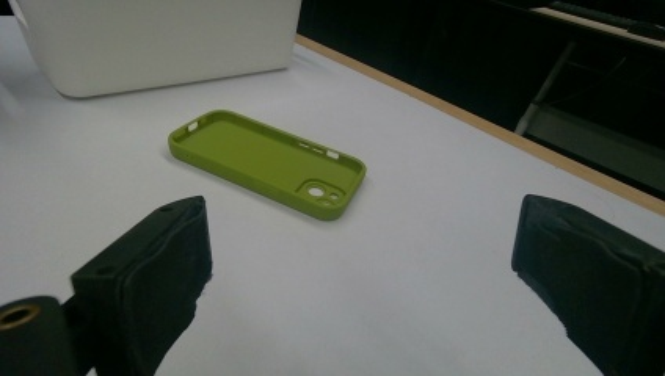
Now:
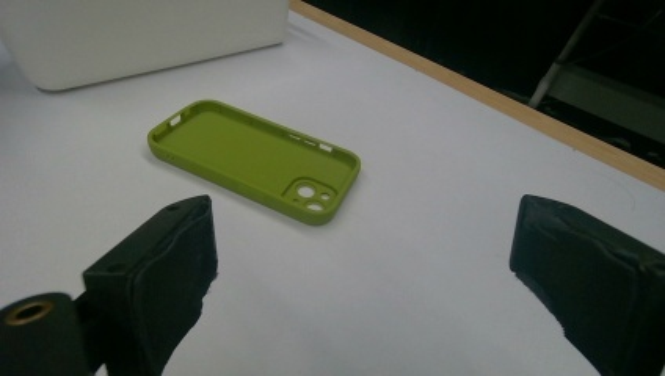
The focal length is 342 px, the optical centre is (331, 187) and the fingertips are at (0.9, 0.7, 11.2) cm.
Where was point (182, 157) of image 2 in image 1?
[202, 156]
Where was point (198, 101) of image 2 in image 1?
[213, 110]
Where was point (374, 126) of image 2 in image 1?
[375, 140]
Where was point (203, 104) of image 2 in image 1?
[217, 113]
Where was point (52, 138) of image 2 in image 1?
[76, 137]
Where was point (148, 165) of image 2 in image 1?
[167, 163]
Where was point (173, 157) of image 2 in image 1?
[192, 156]
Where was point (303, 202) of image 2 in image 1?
[314, 200]
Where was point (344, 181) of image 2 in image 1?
[351, 183]
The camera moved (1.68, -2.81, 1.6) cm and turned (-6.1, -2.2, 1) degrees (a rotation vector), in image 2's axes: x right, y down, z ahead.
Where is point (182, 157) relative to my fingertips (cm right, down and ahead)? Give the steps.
In image 1: (202, 156)
Lens distortion: small
Corrected for the turn = (202, 156) rotated by (6.1, 2.2, -1) degrees = (214, 122)
Disparity in y = 122 − 157 = -35 px
Pixels from centre = 122 − 187 = -65 px
Depth = (focal length × move down − pixels from centre × move ahead) / disparity = (342 × (-2.81) − (-65) × 1.6) / (-35) = (-961.02 − (-104)) / (-35) = -857.02 / (-35) = 24.5 cm
Right of the camera = (x − centre x) × depth / focal length = (182 − 331) × 24.5 / 342 = -10.7 cm
Down from the camera = (y − centre y) × depth / focal length = (157 − 187) × 24.5 / 342 = -2.1 cm
Offset = (right, down, depth) − fingertips = (-10.7, -2.1, 24.5) − (0.9, 0.7, 11.2) = (-11.6, -2.8, 13.3) cm
Is that point where the fingertips would close? no
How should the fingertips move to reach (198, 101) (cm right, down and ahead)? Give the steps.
In image 1: (213, 110)
Lens distortion: small
Corrected for the turn = (213, 110) rotated by (6.1, 2.2, -1) degrees = (223, 74)
Disparity in y = 74 − 101 = -27 px
Pixels from centre = 74 − 187 = -113 px
Depth = (focal length × move down − pixels from centre × move ahead) / disparity = (342 × (-2.81) − (-113) × 1.6) / (-27) = (-961.02 − (-180.8)) / (-27) = -780.22 / (-27) = 28.9 cm
Right of the camera = (x − centre x) × depth / focal length = (198 − 331) × 28.9 / 342 = -11.2 cm
Down from the camera = (y − centre y) × depth / focal length = (101 − 187) × 28.9 / 342 = -7.3 cm
Offset = (right, down, depth) − fingertips = (-11.2, -7.3, 28.9) − (0.9, 0.7, 11.2) = (-12.1, -8.0, 17.7) cm
Is that point where the fingertips would close? no
